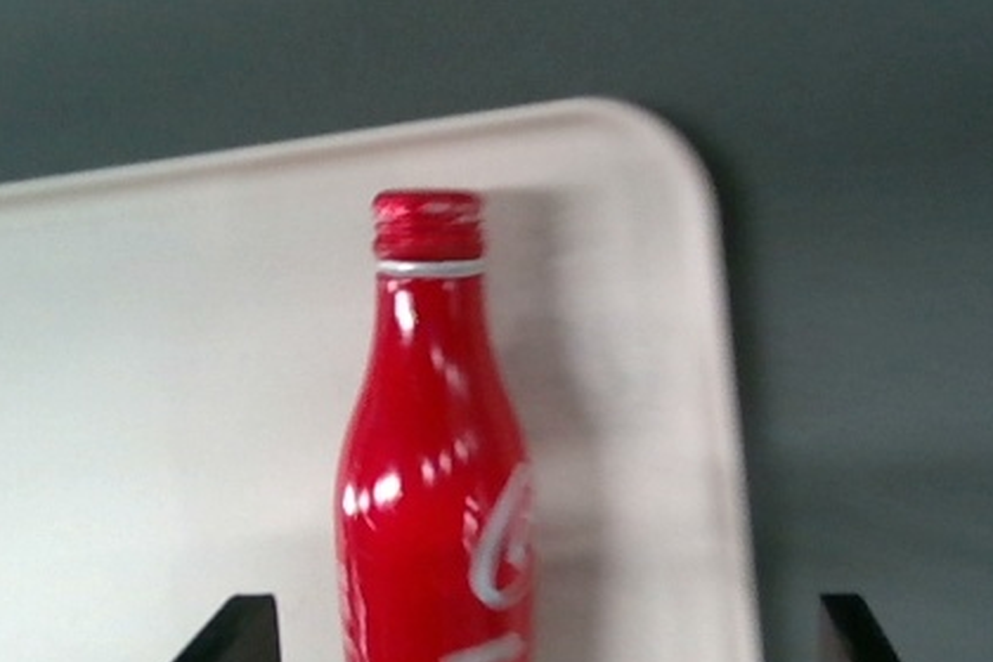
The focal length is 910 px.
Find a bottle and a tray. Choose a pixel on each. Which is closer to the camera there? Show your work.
Bottle: at (431, 514), depth ≈ 22.6 cm
Tray: at (91, 417), depth ≈ 30.5 cm
Depths: 22.6 < 30.5
Closer: bottle
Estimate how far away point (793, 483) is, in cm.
26.0
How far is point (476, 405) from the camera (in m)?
0.237
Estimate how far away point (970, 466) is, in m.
0.248
